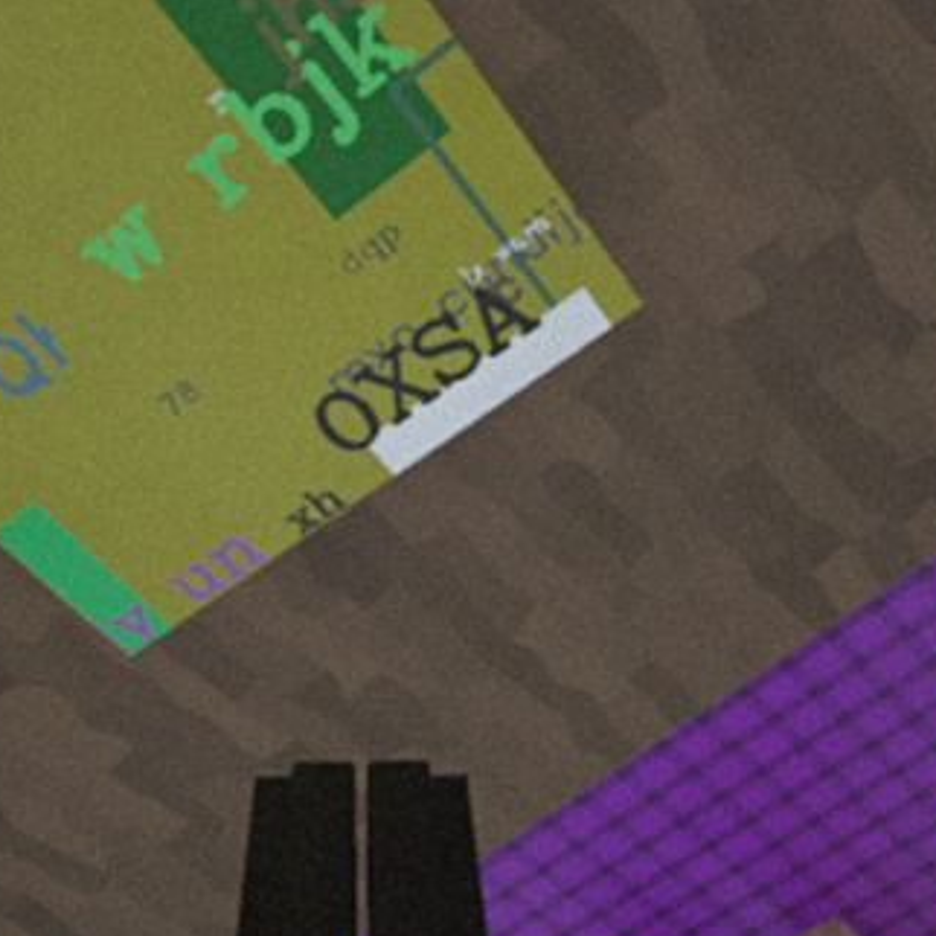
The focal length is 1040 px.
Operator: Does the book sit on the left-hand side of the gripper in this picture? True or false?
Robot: True
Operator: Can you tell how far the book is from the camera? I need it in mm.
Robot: Approx. 185 mm
